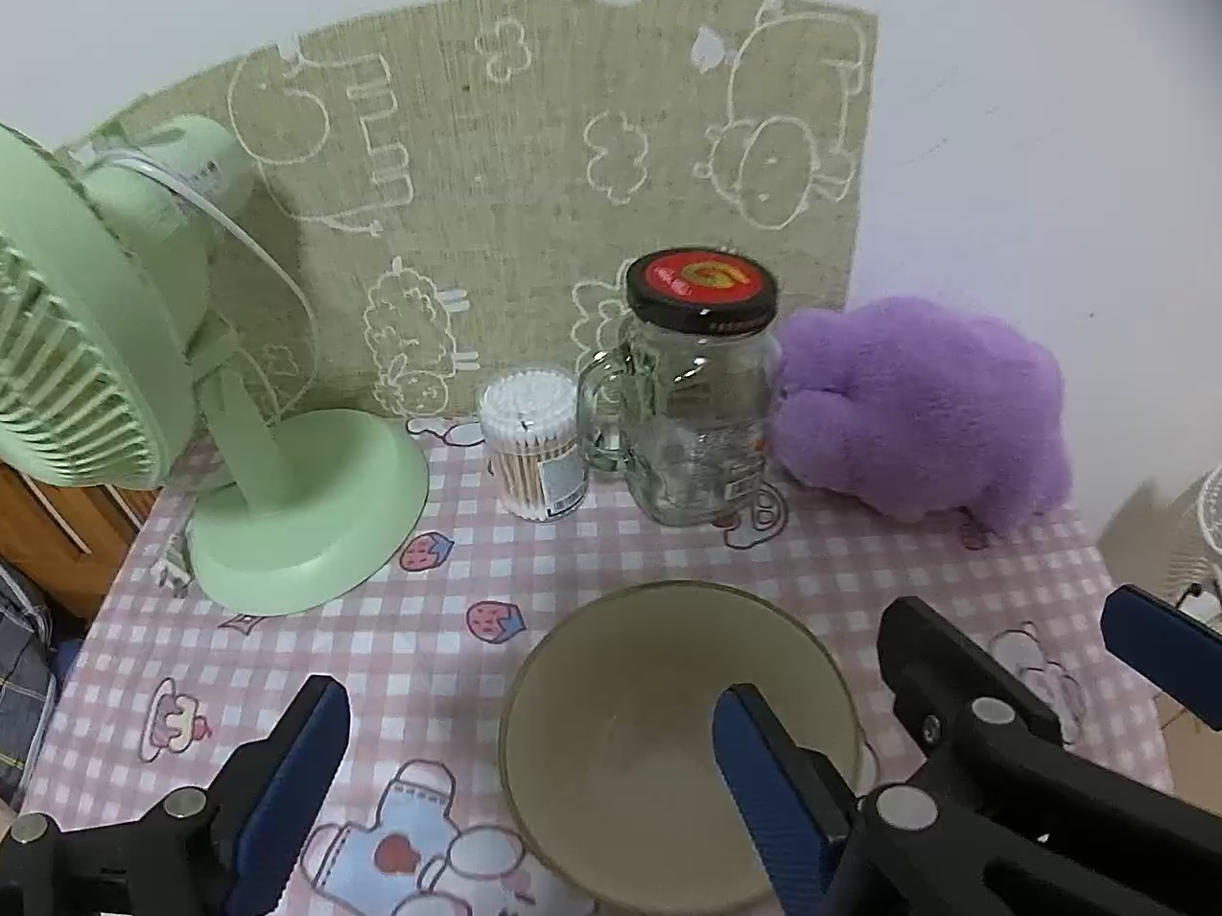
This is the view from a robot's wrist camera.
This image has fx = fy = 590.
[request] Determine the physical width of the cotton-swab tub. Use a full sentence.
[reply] To fit around the cotton-swab tub, the fingers should spread 5.1 cm.
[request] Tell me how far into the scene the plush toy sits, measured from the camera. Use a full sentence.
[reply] Measured from the camera, the plush toy is 27.5 cm away.
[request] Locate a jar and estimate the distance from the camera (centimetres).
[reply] column 700, row 407, 26.3 cm
